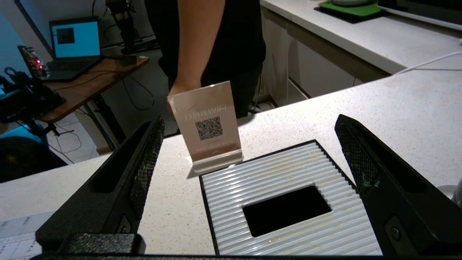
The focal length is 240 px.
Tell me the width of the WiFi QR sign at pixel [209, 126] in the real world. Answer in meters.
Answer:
0.043m.
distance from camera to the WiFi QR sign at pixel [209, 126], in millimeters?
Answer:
423mm.
